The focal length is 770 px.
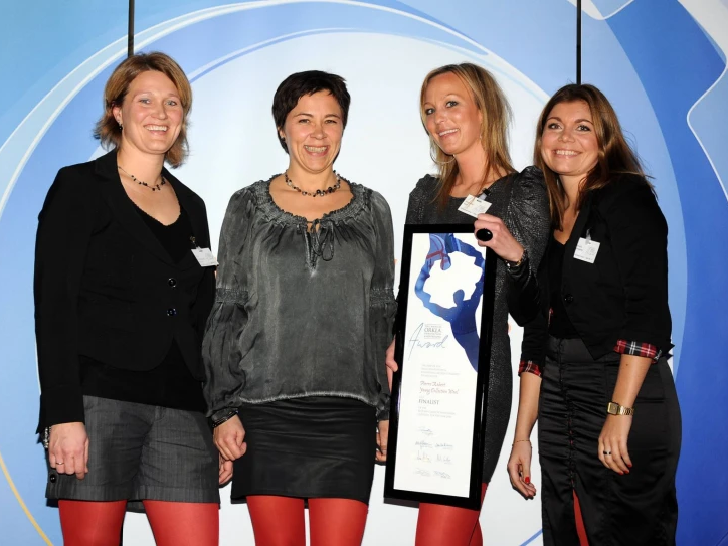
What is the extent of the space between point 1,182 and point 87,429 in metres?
1.48

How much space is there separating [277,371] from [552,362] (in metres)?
1.02

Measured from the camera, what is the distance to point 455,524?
108 inches

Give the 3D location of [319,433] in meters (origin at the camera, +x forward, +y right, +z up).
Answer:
(2.80, -0.16, -0.59)

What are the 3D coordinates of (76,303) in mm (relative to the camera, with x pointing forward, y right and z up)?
(2585, -969, -102)

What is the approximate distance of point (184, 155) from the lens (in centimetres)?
341

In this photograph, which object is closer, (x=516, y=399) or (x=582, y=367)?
(x=582, y=367)

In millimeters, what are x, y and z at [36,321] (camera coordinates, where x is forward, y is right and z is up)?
(2548, -1089, -161)

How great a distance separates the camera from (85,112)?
349 centimetres

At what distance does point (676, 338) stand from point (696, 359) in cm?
14

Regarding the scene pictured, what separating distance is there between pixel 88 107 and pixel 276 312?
1.45 m

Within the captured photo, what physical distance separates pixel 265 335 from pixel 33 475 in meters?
1.42

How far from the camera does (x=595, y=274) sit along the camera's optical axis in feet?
8.83

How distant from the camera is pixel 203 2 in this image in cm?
358

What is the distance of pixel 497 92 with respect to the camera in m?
3.09

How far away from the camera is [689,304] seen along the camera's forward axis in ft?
12.1

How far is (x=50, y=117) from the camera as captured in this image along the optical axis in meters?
3.47

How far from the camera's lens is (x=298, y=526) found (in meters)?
2.81

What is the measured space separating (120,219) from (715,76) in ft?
9.58

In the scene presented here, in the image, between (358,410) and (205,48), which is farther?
(205,48)

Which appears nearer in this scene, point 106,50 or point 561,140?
point 561,140
